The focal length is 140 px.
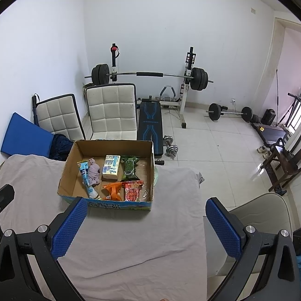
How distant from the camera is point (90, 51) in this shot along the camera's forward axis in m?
1.525

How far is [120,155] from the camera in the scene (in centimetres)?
60.0

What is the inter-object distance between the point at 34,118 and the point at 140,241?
3.688 feet

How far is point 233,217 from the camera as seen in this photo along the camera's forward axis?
77 mm

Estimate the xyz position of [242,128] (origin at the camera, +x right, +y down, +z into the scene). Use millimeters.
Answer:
(1527, -371, 2003)

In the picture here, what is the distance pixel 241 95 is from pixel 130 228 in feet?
8.379

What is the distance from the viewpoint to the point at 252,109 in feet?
6.893

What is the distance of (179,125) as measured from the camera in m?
1.913

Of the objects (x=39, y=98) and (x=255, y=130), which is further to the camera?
(x=255, y=130)

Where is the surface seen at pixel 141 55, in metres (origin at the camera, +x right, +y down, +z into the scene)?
(-0.119, -1.291, 1.624)

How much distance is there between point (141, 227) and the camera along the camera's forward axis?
0.428 metres

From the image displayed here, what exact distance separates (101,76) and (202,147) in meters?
1.497

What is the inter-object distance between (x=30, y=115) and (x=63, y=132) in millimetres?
334

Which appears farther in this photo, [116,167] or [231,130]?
[231,130]

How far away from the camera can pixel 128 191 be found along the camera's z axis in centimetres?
48.3

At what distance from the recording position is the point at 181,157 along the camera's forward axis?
1.546 m
